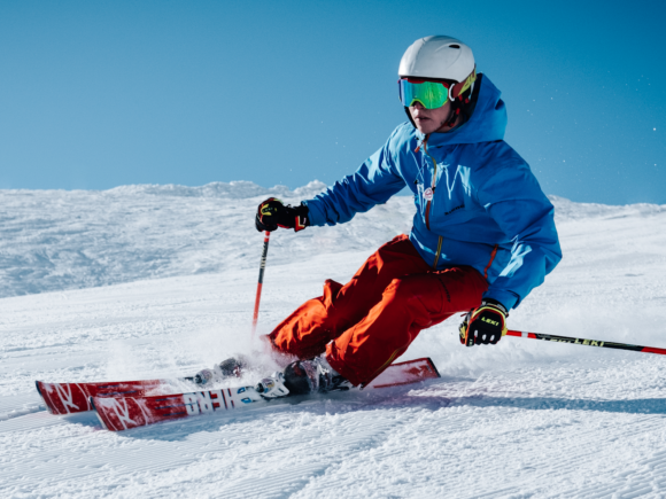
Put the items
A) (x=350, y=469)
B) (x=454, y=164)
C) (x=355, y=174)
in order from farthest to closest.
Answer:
(x=355, y=174) > (x=454, y=164) > (x=350, y=469)

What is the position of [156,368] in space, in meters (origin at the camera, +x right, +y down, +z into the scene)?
(-0.90, 0.61, 3.20)

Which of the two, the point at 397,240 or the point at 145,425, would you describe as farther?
the point at 397,240

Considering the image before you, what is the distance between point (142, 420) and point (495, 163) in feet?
5.32

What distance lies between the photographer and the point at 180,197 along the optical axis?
23.0 metres

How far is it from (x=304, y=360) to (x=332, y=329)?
232 millimetres

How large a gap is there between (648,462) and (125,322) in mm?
4065

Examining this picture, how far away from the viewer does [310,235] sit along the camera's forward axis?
53.1ft

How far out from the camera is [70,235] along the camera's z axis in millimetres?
15081

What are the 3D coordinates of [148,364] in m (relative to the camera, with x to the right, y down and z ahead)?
(-0.98, 0.61, 3.31)

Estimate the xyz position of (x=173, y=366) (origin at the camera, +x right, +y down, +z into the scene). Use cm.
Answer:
(-82, 60, 324)

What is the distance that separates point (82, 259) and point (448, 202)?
12224 millimetres

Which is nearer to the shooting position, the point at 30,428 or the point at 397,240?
the point at 30,428

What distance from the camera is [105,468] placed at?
1764 mm

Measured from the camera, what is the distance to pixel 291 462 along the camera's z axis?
5.86 feet

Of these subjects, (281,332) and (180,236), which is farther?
(180,236)

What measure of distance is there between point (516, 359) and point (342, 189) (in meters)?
1.18

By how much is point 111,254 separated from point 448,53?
12.8 metres

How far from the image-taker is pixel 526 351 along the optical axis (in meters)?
3.29

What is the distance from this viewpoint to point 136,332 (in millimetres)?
4489

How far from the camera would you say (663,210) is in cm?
1935

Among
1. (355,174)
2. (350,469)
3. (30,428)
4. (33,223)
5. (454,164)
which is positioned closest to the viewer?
(350,469)

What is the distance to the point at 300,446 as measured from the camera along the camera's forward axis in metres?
1.92
